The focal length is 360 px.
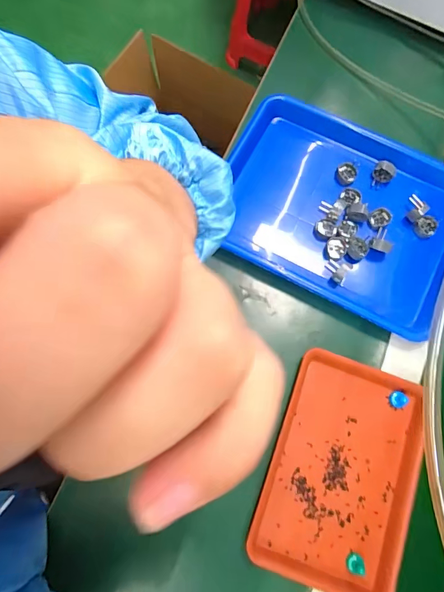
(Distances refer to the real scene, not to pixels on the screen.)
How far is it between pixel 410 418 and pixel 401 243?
235mm

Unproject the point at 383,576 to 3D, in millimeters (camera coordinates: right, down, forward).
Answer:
(171, 298, 388)

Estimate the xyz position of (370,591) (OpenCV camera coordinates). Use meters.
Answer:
(0.157, 0.311, 0.385)

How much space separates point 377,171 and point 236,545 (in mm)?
517

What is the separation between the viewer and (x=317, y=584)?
377 millimetres

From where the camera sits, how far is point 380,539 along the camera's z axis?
401 mm

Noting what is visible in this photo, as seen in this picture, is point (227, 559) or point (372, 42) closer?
point (227, 559)

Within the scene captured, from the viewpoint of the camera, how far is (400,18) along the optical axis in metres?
0.596

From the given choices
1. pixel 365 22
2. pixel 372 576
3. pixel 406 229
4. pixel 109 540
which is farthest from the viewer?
pixel 365 22

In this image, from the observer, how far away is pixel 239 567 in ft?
1.352

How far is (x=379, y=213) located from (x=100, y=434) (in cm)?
51.7

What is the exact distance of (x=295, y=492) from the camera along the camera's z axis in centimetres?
41.3

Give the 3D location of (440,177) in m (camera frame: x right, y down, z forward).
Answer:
(0.305, -0.165, 0.509)

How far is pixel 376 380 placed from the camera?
0.435 meters

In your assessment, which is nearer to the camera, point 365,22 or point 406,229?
point 406,229

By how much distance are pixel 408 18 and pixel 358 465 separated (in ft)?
2.236

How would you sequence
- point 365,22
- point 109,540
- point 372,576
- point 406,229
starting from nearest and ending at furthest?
point 372,576, point 109,540, point 406,229, point 365,22

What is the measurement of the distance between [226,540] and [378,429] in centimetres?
22.3

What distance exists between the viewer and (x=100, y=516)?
1.515 feet

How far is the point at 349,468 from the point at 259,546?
0.430 feet

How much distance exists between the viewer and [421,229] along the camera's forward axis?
49.4cm

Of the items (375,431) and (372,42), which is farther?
(372,42)

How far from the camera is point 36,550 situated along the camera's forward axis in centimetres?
36.2
